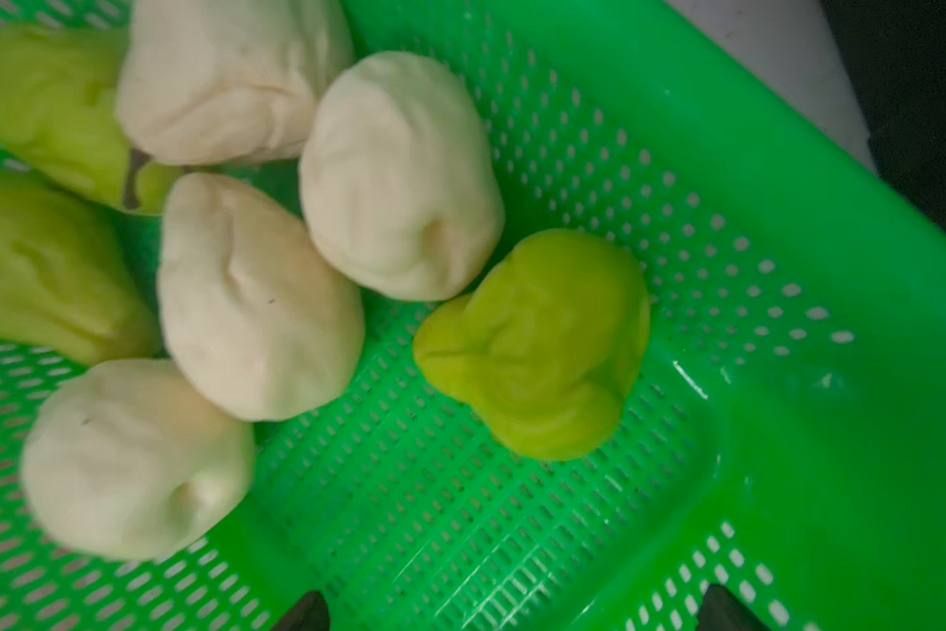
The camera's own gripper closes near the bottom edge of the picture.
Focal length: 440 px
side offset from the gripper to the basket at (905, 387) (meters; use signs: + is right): 0.080
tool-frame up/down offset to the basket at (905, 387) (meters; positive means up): 0.044
